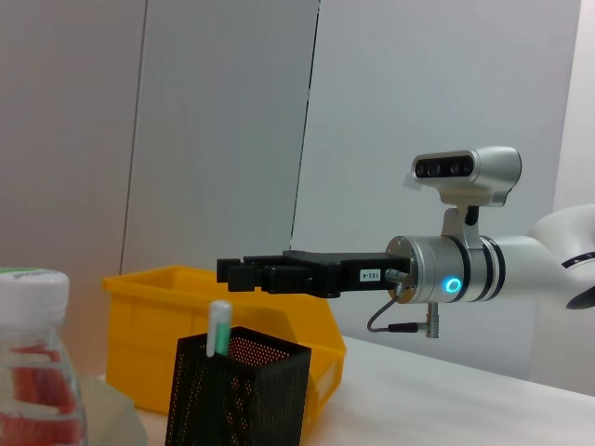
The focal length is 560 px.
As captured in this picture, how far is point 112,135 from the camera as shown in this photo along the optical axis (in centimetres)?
59.7

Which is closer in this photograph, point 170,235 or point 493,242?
point 493,242

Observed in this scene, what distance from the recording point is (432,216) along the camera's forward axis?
2.949 feet

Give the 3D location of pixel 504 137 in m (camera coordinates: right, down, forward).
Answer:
(0.319, -0.133, 0.856)

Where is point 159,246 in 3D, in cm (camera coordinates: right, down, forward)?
(-16.0, 2.6, 68.6)

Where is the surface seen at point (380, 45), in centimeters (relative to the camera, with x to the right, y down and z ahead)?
(14.5, -29.3, 92.9)

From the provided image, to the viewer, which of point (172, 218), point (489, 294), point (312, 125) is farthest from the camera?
point (312, 125)

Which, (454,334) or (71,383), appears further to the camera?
(454,334)

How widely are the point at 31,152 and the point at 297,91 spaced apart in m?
0.522

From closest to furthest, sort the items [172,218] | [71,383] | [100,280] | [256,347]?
[71,383], [256,347], [100,280], [172,218]

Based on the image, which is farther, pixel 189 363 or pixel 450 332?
pixel 450 332

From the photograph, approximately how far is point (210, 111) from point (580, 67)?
6.294ft

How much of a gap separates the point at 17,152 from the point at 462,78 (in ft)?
2.132

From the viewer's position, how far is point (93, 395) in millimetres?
440

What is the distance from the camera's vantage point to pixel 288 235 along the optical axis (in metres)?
0.989

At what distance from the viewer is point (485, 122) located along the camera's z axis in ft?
2.841

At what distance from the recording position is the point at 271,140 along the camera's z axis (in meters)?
0.890

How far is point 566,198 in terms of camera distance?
2204 mm

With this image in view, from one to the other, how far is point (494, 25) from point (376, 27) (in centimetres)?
18.3

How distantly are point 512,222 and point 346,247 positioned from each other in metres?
0.263

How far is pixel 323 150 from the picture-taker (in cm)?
97.1

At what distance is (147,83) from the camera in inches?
24.90

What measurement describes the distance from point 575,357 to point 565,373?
7.3 centimetres
